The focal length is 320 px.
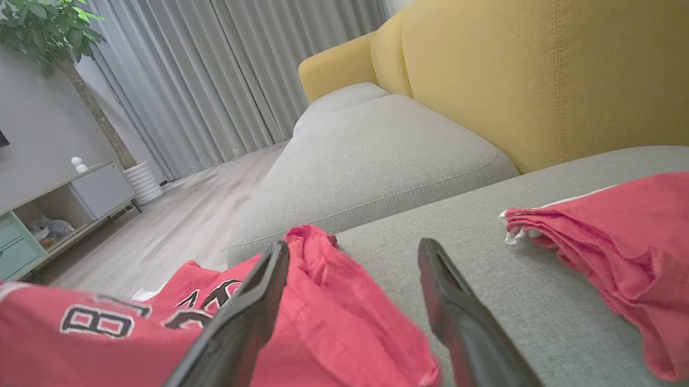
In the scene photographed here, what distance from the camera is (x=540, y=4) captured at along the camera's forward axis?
435mm

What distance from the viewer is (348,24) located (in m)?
3.252

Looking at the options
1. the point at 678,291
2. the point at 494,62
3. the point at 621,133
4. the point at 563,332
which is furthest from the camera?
the point at 494,62

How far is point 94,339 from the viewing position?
0.231 m

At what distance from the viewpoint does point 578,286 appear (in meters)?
0.196

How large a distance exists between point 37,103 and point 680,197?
360.1cm

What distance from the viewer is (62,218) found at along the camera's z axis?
7.523ft

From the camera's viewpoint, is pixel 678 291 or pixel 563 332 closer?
pixel 678 291

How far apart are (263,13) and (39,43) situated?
1806 mm

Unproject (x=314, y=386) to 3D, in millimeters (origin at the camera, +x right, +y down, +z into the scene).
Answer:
(-18, 112, 176)

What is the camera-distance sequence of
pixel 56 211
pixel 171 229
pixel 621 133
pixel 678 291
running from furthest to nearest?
pixel 56 211, pixel 171 229, pixel 621 133, pixel 678 291

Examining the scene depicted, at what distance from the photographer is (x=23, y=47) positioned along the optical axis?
249.6 cm

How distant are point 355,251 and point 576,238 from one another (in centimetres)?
19.9

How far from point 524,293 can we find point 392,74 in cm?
164.2

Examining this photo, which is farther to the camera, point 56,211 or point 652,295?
point 56,211

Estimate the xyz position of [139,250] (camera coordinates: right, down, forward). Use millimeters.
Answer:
(-1204, 336, 1862)

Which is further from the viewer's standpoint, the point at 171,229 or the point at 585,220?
the point at 171,229

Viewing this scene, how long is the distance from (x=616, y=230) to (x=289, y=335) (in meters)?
0.197

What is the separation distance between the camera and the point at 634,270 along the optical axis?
5.63 inches

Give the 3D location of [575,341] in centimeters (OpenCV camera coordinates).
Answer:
(12.8, 8.1, 16.5)

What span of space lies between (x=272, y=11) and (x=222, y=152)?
1.505m

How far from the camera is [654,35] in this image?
1.312 ft

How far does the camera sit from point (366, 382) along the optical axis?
16.3 cm
